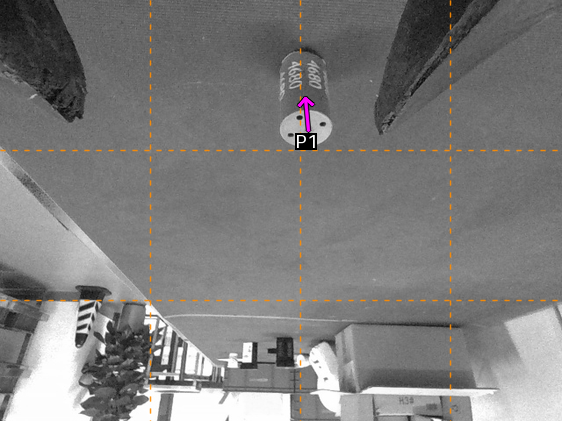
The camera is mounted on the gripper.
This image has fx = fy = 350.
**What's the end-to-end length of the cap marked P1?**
90 mm

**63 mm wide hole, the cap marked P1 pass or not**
Yes

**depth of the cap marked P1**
290 mm

